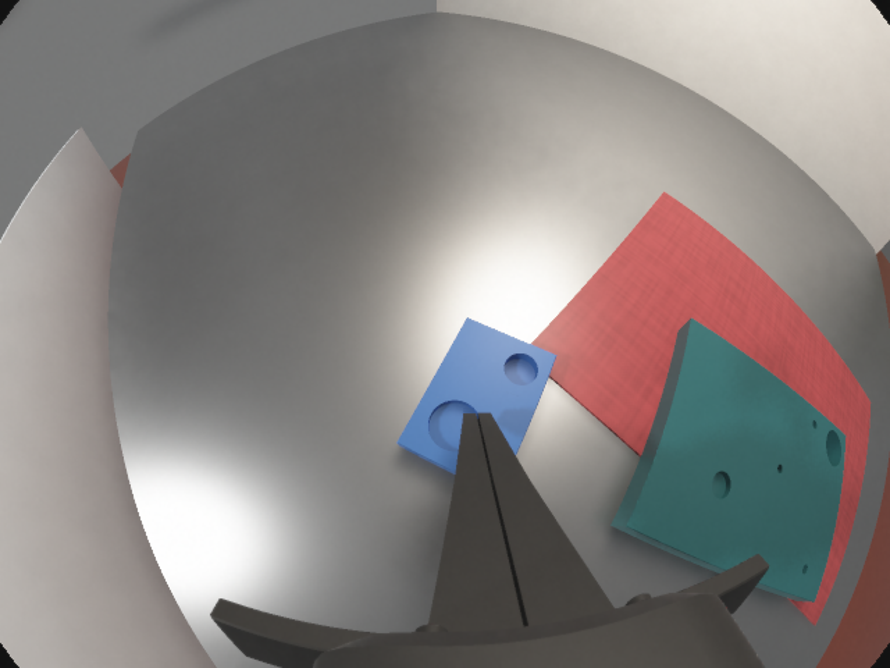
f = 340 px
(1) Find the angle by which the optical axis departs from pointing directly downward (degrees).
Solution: Approximately 28 deg
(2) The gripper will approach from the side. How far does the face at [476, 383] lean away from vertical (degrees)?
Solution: Approximately 90 deg
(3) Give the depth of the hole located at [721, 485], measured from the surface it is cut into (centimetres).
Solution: Approximately 0.5 cm
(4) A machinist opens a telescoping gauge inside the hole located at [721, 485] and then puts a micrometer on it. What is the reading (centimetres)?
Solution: Approximately 1.7 cm
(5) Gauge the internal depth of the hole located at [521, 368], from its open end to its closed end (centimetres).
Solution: Approximately 0.8 cm
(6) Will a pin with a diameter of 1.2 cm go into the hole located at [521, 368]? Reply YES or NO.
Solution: YES
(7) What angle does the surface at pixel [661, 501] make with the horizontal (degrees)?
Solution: Approximately 0 deg
